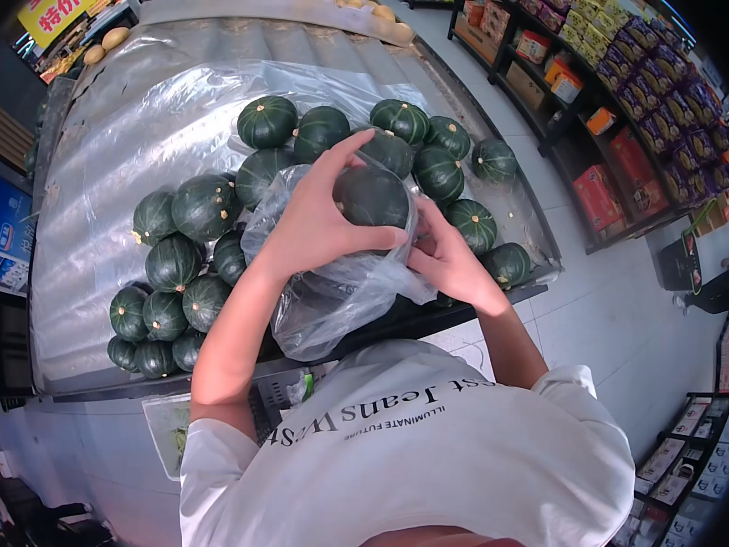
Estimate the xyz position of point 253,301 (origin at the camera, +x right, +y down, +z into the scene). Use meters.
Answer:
(-0.097, 0.024, 0.233)

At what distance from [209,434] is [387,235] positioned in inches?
10.32

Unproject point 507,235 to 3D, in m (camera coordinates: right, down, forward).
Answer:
(0.282, -0.078, 0.500)

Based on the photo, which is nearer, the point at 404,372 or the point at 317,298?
the point at 317,298

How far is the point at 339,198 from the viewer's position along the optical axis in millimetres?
245

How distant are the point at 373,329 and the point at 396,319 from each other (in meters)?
0.038

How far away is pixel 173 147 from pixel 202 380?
0.388 metres

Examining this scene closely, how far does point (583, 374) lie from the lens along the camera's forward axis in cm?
21.7

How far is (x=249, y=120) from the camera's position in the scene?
327mm

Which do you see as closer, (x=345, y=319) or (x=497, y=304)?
(x=345, y=319)

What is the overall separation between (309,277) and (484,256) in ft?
0.883

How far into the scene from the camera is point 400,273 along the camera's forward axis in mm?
247

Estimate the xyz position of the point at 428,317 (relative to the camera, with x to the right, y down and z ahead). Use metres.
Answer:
(0.093, 0.063, 0.398)

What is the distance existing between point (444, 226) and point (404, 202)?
0.060 metres

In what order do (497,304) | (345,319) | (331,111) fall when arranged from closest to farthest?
(345,319)
(497,304)
(331,111)

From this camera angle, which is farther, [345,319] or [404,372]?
[404,372]

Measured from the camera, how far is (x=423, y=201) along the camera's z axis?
0.280 metres

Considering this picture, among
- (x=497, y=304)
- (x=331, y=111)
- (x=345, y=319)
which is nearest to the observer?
(x=345, y=319)

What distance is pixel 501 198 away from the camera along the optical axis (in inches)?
20.31

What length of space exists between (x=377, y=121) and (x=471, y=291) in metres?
0.304

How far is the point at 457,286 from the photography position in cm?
26.6

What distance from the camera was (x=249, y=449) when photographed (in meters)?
0.220

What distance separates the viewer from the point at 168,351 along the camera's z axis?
1.233 feet
